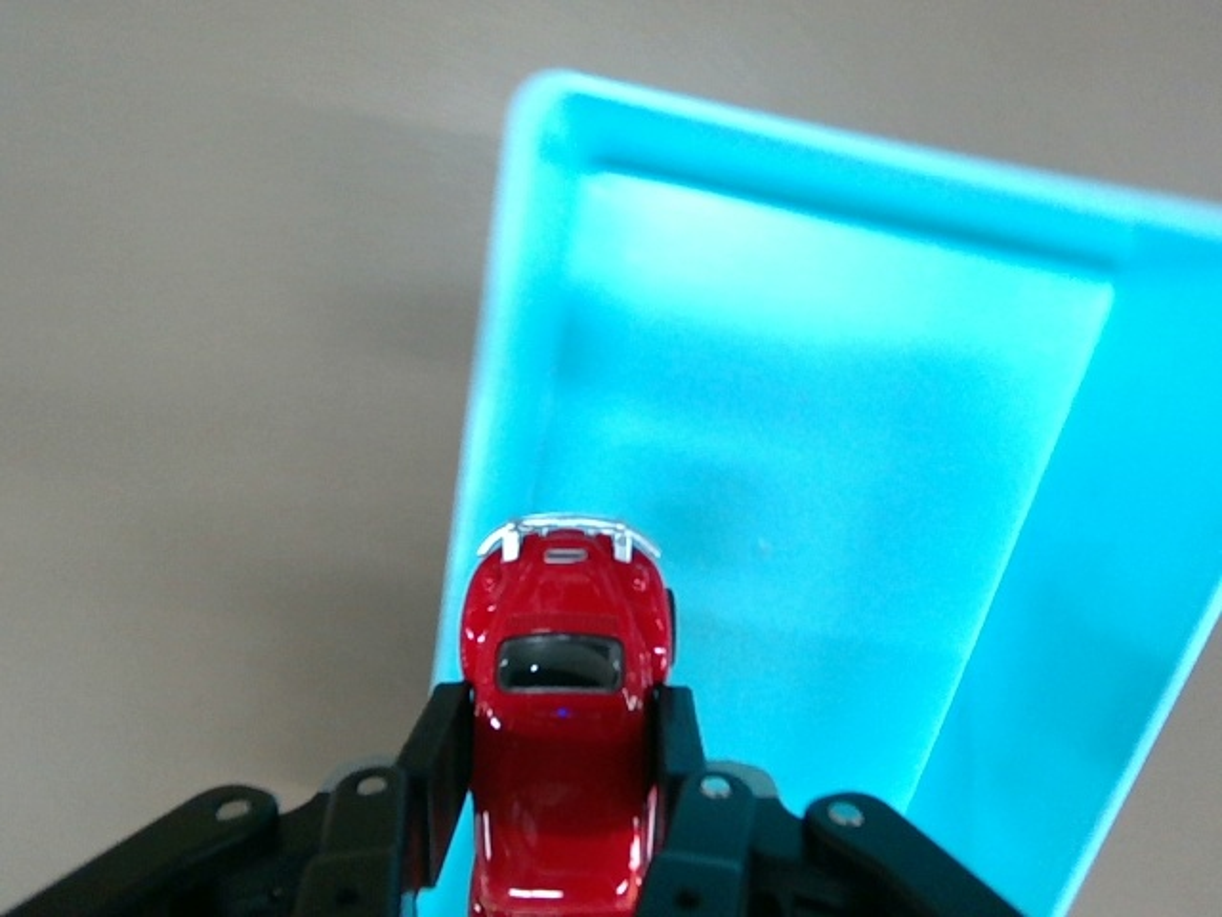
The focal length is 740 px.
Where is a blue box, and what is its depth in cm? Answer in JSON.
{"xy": [898, 390], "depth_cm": 31.8}
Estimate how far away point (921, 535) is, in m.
0.34
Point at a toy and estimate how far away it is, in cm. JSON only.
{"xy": [566, 654], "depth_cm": 14.1}
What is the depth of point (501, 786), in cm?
14.2
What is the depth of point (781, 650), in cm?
35.7
